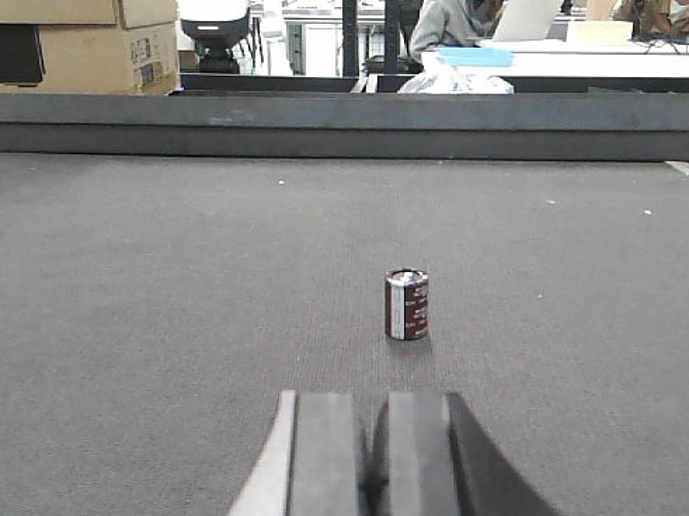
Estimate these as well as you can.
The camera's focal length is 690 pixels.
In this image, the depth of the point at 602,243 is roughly 624 millimetres.
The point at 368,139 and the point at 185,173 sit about 233 millimetres from each other.
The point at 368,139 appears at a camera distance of 895 millimetres.
